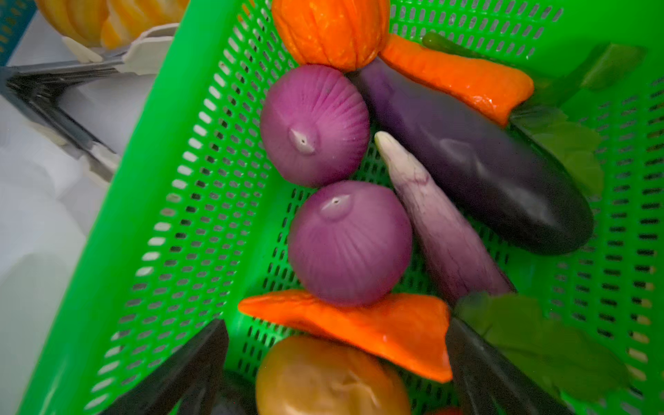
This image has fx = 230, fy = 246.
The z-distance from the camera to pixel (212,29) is 125 millimetres.
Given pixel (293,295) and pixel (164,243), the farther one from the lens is pixel (293,295).
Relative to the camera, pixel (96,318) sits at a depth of 102 millimetres.
